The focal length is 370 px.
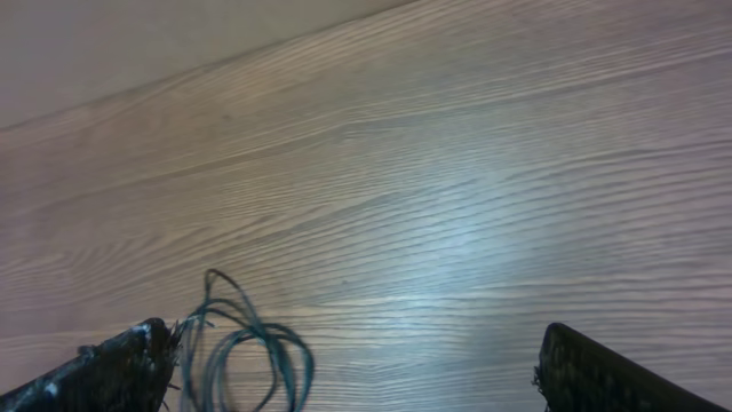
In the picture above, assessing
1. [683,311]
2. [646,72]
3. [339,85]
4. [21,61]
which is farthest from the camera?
[21,61]

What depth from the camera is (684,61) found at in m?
0.387

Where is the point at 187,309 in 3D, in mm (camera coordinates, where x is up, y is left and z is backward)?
(-144, 239, -503)

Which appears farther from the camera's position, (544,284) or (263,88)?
(263,88)

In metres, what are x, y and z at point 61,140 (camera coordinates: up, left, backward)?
(0.112, 0.530, -0.645)

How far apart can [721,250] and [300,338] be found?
0.442 meters

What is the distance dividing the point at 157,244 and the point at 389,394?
0.386 metres

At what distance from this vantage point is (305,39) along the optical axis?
53.4 cm

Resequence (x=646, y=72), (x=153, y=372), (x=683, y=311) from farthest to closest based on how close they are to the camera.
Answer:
(x=646, y=72), (x=683, y=311), (x=153, y=372)

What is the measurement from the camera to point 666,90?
0.387 m

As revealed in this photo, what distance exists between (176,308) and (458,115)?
45.2cm

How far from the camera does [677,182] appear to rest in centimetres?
36.7

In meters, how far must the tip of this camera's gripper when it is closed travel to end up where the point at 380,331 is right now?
0.347

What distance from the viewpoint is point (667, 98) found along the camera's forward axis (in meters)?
0.384

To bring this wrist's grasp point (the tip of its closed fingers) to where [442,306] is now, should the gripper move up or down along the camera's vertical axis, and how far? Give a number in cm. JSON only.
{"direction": "down", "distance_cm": 7.8}

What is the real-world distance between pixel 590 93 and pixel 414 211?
0.768 ft

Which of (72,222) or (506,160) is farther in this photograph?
(72,222)

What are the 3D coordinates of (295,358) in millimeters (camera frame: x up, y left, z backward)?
(-186, 80, -445)

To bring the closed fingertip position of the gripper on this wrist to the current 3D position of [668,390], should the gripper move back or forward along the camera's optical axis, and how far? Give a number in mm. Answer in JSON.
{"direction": "back", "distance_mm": 35}

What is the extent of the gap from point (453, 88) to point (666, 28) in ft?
0.755

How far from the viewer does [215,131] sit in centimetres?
55.0

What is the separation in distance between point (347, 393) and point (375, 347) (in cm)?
6.1

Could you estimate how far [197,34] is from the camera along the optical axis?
520mm

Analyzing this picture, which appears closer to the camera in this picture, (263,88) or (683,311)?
(683,311)

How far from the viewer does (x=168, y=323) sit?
50.7 cm

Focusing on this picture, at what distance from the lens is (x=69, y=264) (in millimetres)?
581

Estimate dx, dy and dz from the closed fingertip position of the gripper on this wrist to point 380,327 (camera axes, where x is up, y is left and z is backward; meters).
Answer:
(-0.107, -0.020, -0.329)
